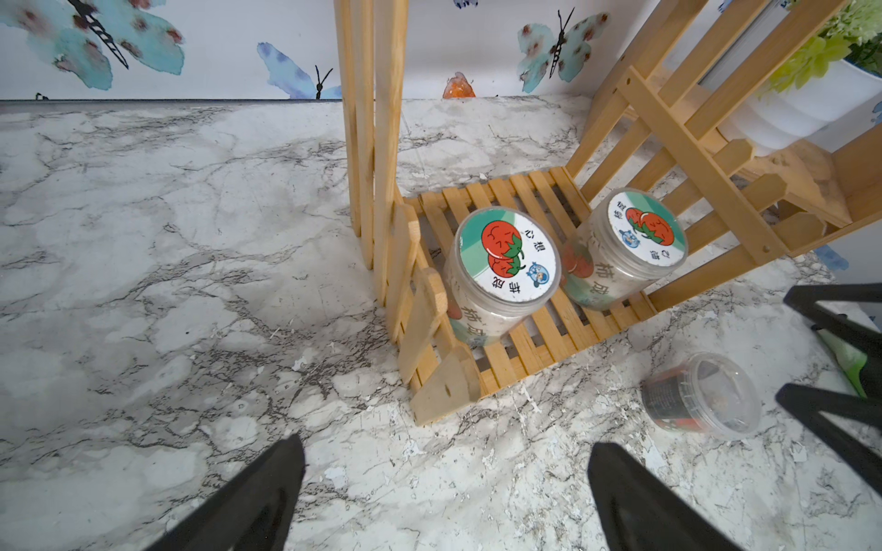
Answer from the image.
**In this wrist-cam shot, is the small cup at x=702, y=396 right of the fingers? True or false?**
true

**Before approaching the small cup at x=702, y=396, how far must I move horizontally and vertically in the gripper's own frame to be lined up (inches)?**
8.6 inches to the right, 4.5 inches down

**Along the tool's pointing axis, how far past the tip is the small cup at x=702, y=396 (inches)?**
around 5.1 inches

